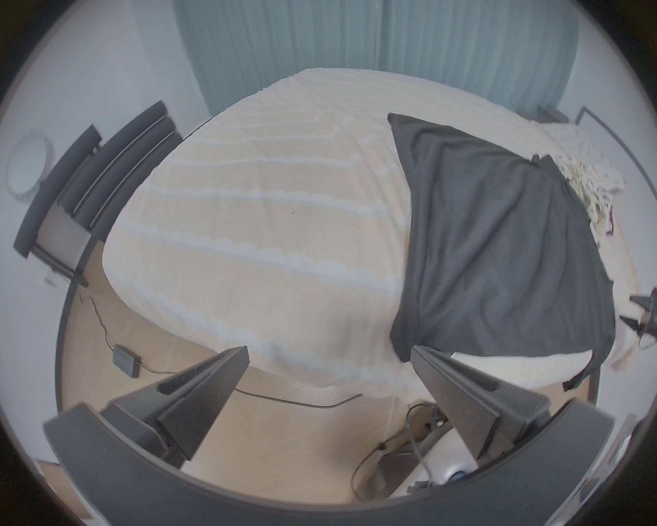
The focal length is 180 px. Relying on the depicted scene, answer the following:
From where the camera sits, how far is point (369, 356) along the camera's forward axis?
0.407ft

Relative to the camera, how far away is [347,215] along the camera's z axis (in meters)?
0.17

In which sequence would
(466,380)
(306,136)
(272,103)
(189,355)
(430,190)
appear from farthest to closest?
1. (189,355)
2. (272,103)
3. (306,136)
4. (430,190)
5. (466,380)

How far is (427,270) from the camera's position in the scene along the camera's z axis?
0.475 feet

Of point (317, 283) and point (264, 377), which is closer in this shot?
point (317, 283)

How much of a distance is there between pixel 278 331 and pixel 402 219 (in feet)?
0.51

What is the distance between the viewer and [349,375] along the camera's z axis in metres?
0.12

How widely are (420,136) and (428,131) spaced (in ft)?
0.11

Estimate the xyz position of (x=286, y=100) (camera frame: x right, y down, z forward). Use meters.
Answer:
(-0.111, -0.436, 0.367)

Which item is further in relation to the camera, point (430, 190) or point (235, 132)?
point (235, 132)

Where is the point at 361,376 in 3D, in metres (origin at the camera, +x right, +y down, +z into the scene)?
(0.027, 0.089, 0.124)

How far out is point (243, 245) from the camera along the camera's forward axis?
0.546 feet

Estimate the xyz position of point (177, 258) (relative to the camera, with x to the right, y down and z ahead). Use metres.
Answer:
(-0.171, -0.005, 0.165)

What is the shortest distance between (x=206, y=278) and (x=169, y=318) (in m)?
0.07

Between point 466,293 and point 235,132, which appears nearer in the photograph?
point 466,293

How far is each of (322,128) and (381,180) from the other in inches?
6.74

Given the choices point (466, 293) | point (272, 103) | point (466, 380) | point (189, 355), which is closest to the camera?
point (466, 380)

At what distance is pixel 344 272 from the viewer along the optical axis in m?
0.15

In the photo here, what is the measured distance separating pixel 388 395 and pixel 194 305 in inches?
7.75

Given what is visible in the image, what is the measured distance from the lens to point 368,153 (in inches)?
8.56

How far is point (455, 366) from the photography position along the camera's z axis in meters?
0.06

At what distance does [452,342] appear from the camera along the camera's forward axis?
0.380 feet

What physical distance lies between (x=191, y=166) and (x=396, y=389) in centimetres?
41.6
